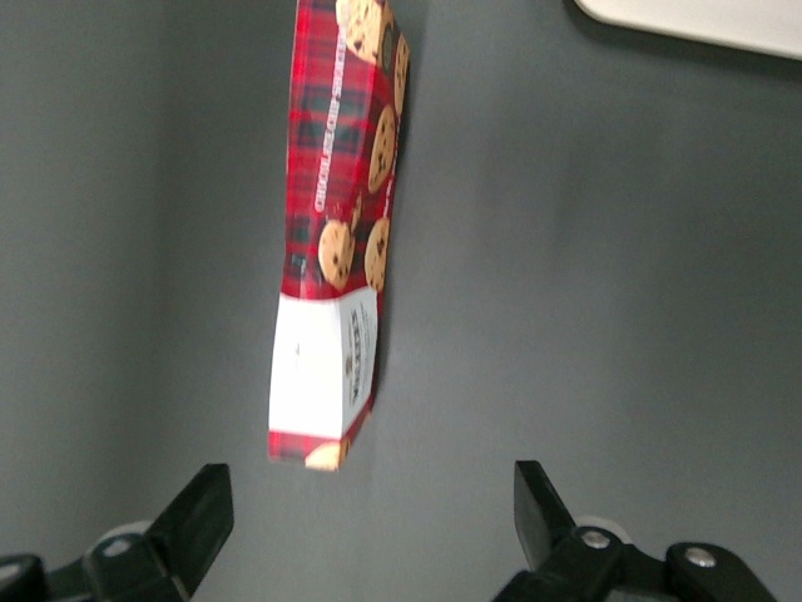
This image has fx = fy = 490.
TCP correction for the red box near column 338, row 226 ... 1.9cm to the left, 7.9cm up
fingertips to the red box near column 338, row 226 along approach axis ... 8.2cm
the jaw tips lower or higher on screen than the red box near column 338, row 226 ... lower
